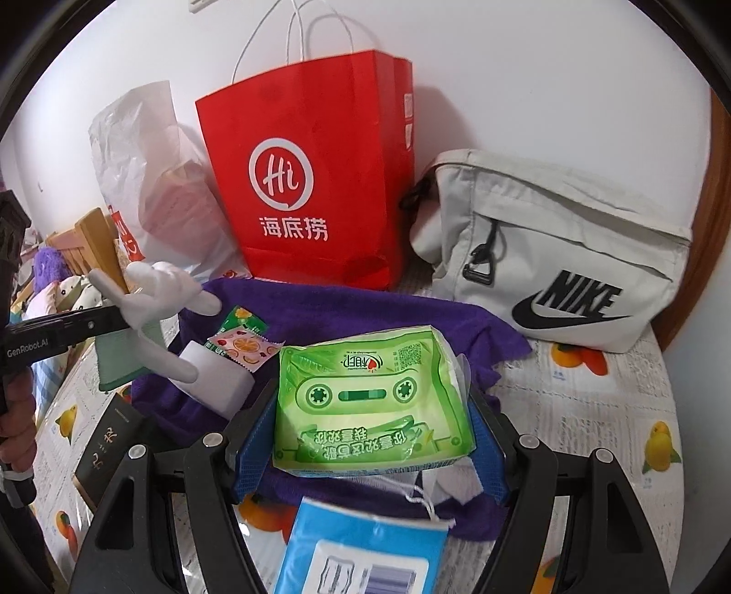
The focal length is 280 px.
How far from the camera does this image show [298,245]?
320 mm

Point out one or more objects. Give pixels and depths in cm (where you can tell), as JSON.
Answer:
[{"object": "small sweet wrapper", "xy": [245, 347], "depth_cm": 26.4}, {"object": "dark booklet", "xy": [108, 439]}, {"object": "white block", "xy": [215, 379], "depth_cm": 22.4}, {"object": "green tissue pack", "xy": [373, 402], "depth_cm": 9.8}, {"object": "blue box", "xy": [361, 548], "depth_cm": 11.3}]

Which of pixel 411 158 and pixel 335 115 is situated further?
pixel 411 158

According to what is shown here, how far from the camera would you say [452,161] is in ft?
0.741

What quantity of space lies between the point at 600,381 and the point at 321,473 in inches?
12.18

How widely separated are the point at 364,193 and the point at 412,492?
0.828 ft

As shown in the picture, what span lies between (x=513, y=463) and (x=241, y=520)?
0.726ft

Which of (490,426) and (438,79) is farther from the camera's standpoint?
(438,79)

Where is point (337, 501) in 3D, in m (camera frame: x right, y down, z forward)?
(-0.022, 0.124, 0.152)

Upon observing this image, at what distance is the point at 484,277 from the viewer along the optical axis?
0.839ft

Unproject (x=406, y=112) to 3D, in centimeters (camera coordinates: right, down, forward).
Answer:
(3.7, -21.0, 24.2)

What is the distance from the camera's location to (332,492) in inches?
6.42

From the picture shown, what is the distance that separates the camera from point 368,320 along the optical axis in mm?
304

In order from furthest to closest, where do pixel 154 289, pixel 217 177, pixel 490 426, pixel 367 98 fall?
pixel 217 177 → pixel 367 98 → pixel 154 289 → pixel 490 426

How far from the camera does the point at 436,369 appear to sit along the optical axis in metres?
0.104

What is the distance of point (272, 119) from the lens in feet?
0.712

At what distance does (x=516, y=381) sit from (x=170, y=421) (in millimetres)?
353

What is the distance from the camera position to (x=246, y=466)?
68mm
